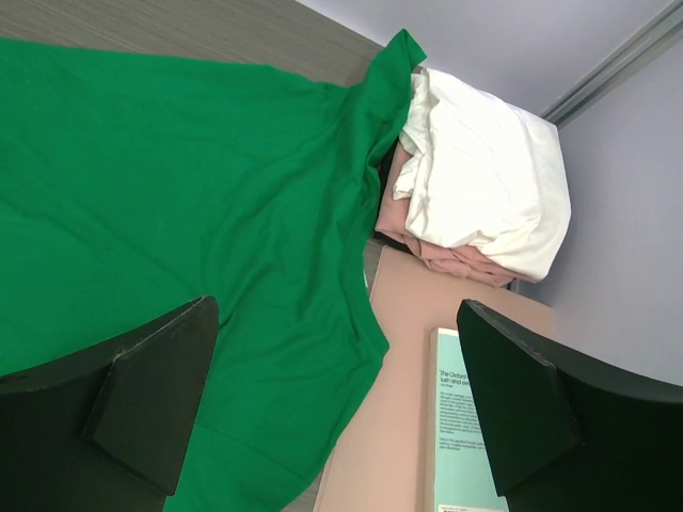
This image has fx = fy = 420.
Q: Give me the direct distance from pixel x=77, y=424 to pixel x=330, y=116. I need it in inches. Round it. Tell me briefly.
A: I get 20 in.
Q: Calculate the distance from pixel x=58, y=447 to pixel x=225, y=98. I need it in inches. Round it. Tell me briefly.
A: roughly 20 in
Q: What depth does the camera see pixel x=58, y=447 at? I need it in inches. Round it. Tell me briefly.
A: 3 in, roughly.
Q: Distance of pixel x=641, y=264 from the lens? I need it in inches. Round it. Tell me briefly.
A: Roughly 17 in from the viewpoint.
Q: How far from pixel x=641, y=264 is pixel x=585, y=373? I need it in inches. Round it. Tell me briefly.
A: Close to 18 in.
Q: how much further back is pixel x=330, y=116 compared to pixel x=77, y=424
I need it in inches. Round it. Tell me briefly.
A: My estimate is 19 in.
Q: Give me the range from the camera to pixel x=585, y=373. I need it in inches. Round it. Tell me briefly.
A: Approximately 3 in.
Q: Depth of pixel x=97, y=361 from the viewer? I need it in inches. Round it. Tell me briefly.
A: Depth: 3 in.
